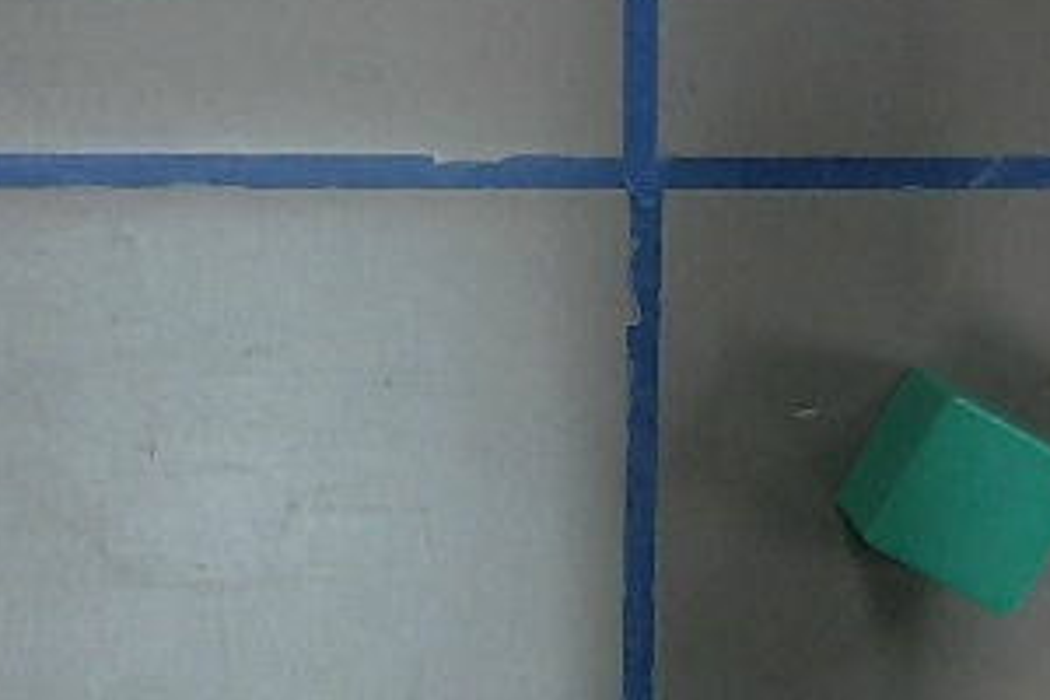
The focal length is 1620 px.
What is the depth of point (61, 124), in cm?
48.3
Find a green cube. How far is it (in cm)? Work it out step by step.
Pixel: (957, 491)
Opposite edges: (918, 570), (1005, 422)
Span in pixels = sqrt((1005 - 918)**2 + (570 - 422)**2) = 172 px
True span ~ 4.8 cm
Distance from the camera = focal length * true span / span in pixels = 1620 * 4.8 / 172 = 45.2 cm
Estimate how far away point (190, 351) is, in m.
0.496
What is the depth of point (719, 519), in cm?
50.8
